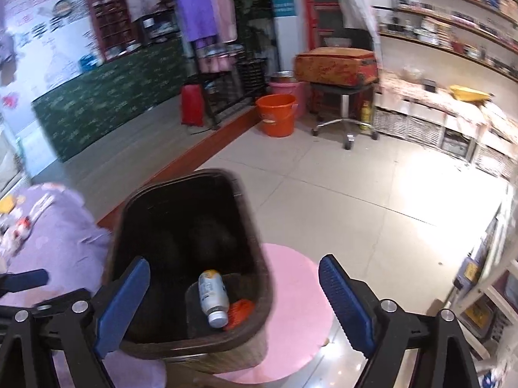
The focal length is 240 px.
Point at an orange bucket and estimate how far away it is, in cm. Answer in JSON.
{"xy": [276, 113], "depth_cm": 152.9}
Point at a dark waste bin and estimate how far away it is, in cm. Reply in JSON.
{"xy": [264, 292], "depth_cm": 22.1}
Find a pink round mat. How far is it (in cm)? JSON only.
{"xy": [294, 312], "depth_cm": 45.9}
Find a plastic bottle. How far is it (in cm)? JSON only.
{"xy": [211, 298], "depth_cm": 45.1}
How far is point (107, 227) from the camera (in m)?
1.147
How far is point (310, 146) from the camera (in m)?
1.502
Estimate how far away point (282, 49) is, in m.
1.878
